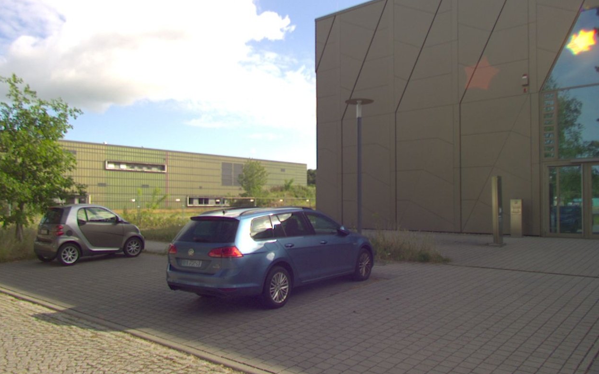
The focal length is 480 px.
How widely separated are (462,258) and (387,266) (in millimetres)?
2432

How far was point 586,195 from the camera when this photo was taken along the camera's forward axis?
1586 cm

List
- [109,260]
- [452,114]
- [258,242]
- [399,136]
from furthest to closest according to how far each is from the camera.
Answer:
[399,136] > [452,114] > [109,260] > [258,242]

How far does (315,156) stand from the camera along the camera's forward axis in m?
22.8

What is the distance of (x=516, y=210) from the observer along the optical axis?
16505mm

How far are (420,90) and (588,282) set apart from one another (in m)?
12.4

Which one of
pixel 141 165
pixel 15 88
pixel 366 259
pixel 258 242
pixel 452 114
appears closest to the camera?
pixel 258 242

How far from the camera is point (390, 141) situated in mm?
20325

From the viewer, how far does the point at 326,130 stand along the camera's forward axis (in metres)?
22.5

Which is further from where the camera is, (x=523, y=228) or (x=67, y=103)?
(x=523, y=228)

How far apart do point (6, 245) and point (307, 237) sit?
1138 centimetres

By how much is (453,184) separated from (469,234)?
75.6 inches

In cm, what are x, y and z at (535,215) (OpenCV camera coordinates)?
(816, 97, 1678)

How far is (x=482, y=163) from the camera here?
18.0 meters

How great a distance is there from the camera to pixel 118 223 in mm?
13088

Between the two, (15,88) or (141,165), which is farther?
(141,165)

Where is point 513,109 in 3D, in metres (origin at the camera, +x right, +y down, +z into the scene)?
(7.65, -2.69, 17.39)

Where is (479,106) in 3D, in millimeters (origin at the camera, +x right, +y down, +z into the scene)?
(6711, -2956, 18150)

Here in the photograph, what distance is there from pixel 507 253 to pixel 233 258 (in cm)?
888

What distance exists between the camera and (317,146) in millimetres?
22759

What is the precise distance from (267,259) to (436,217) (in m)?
13.5

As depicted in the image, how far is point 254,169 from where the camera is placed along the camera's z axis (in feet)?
236

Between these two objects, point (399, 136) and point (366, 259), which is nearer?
point (366, 259)
